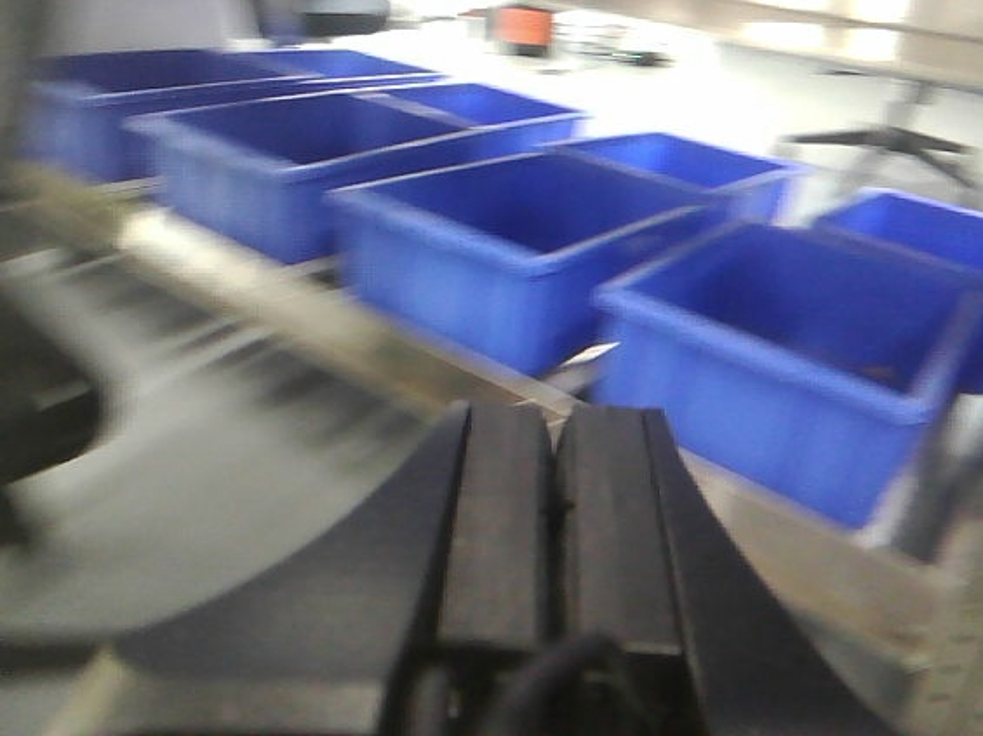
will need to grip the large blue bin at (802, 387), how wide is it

~365 mm

